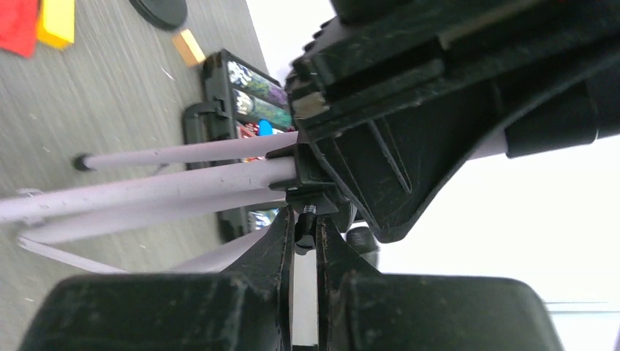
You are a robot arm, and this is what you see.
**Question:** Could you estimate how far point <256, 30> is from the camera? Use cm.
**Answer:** Looks like 71 centimetres.

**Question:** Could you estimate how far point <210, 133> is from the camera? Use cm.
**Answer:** Looks like 49 centimetres.

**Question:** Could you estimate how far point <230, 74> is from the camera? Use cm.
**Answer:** Looks like 51 centimetres.

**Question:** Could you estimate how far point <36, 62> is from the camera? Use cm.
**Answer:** Looks like 32 centimetres.

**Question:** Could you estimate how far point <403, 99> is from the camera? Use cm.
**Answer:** Looks like 9 centimetres.

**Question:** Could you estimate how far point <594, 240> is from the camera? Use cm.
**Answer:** Looks like 65 centimetres.

